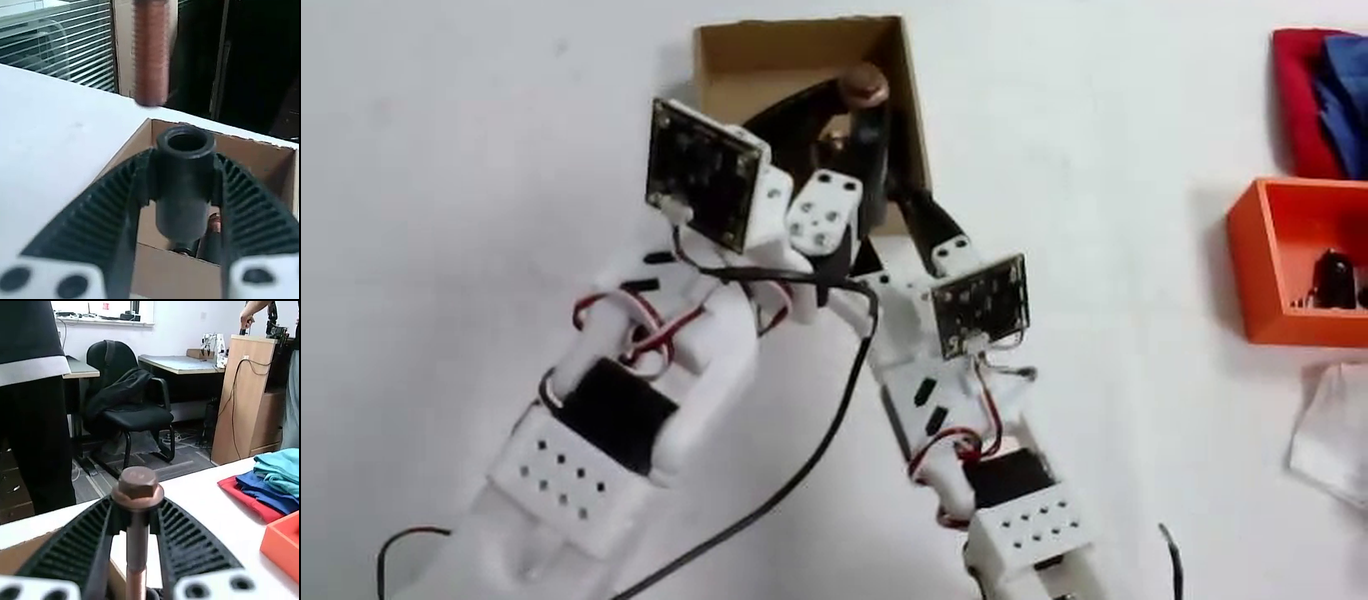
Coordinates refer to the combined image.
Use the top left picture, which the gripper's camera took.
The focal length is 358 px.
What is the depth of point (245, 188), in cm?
11.2
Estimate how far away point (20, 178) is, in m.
0.35
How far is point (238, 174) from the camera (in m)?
0.12
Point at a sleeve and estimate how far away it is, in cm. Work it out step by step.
Pixel: (185, 195)
Edge pixels: (158, 187), (213, 187)
Size in pixels = 213 - 158 = 55 px
Actual size ≈ 1.9 cm
Depth = focal length · actual size / size in pixels = 358 · 1.9 / 55 = 12.4 cm
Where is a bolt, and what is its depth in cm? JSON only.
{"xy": [149, 12], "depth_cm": 9.4}
